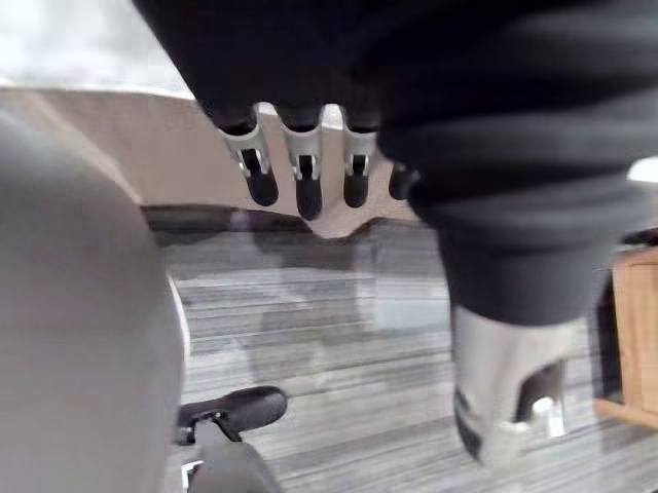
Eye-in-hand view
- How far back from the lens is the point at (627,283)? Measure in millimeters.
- 742 millimeters.
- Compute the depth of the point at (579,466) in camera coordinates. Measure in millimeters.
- 835 millimeters.
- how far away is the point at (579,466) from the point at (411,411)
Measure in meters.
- 0.57 meters.
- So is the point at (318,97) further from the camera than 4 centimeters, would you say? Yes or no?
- Yes.
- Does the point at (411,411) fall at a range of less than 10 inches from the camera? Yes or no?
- No.
